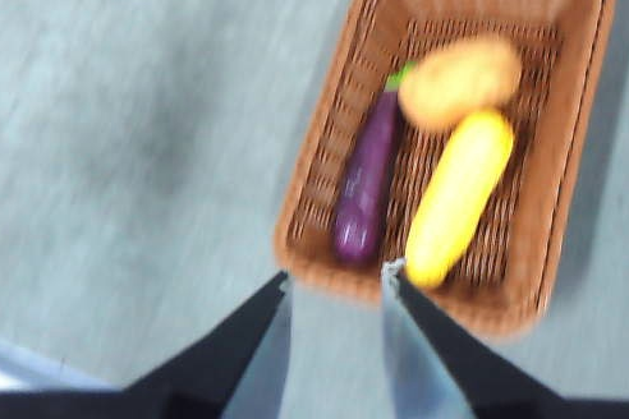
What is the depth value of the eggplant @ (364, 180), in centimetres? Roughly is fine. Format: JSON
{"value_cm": 43}
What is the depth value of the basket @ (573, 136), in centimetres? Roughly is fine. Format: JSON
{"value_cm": 39}
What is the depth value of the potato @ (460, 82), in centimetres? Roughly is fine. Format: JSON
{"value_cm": 41}
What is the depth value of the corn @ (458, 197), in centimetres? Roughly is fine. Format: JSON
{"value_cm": 40}
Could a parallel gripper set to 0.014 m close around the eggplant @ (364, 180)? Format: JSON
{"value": false}
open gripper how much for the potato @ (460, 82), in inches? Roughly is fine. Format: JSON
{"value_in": 2}
